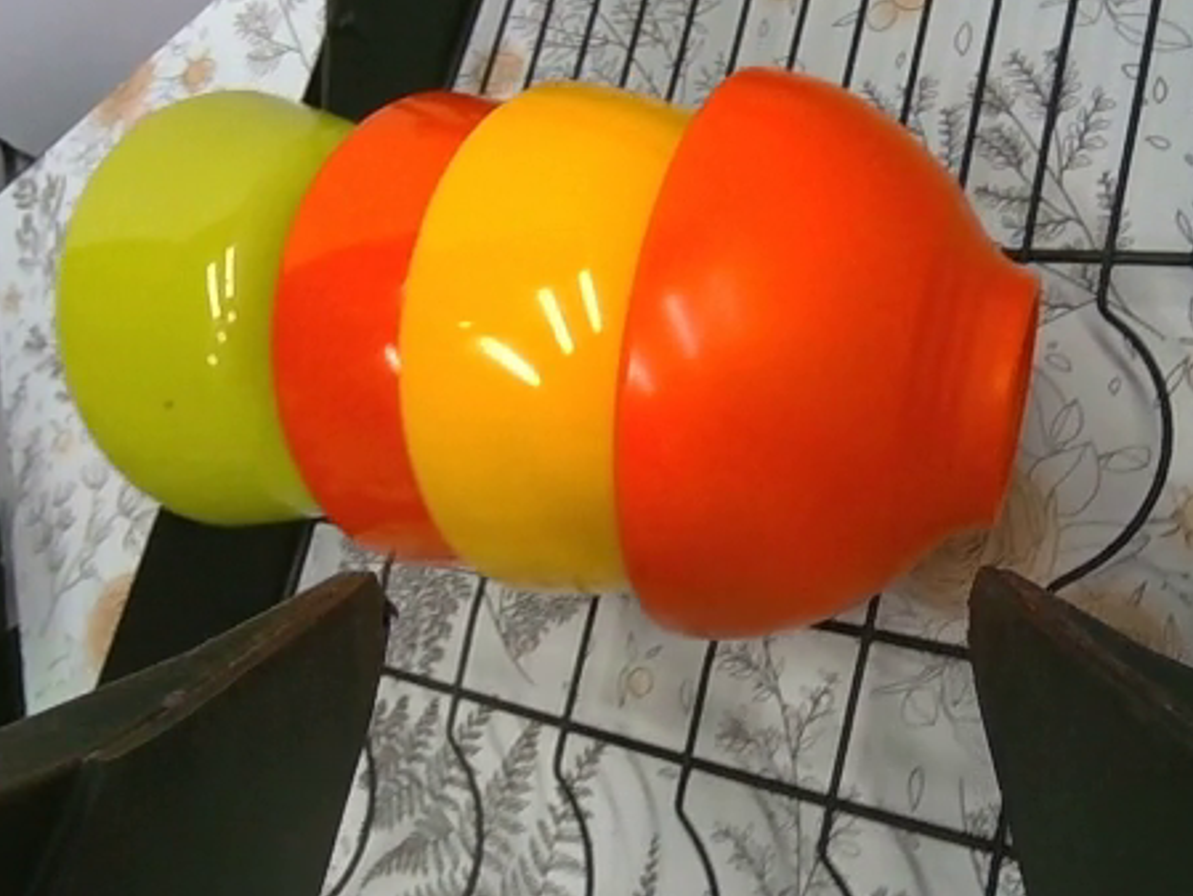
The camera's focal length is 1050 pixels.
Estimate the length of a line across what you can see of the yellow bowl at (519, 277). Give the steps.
Physical span: about 9.7 cm
Edge pixels: (494, 575), (562, 83)
Span in the image = sqrt((562 - 494)^2 + (575 - 83)^2) = 497 px
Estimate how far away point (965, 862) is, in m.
0.228
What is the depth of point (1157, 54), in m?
0.257
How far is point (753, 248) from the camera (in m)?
0.162
